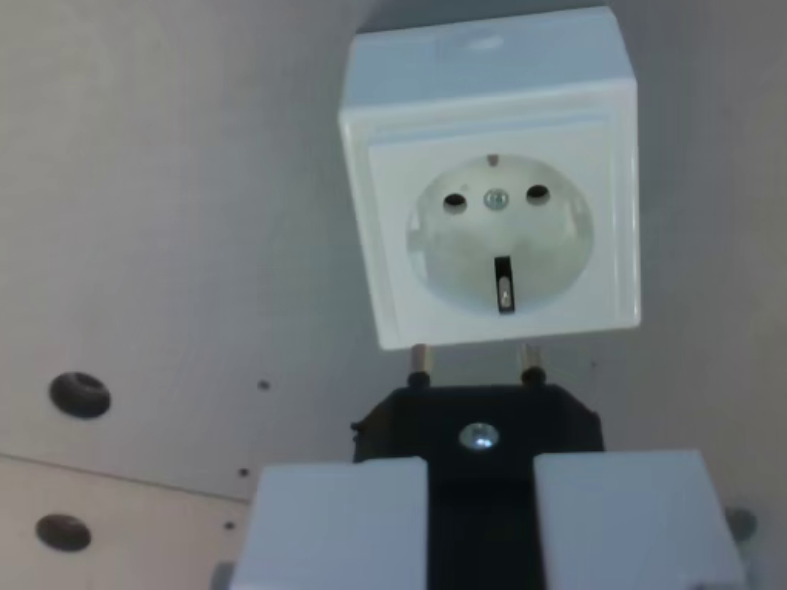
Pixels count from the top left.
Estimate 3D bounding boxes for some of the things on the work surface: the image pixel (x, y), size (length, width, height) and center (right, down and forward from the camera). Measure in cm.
white power socket: [493, 164], [6.1, 6.0, 5.1], [2.4, -2.9, 21.7] cm

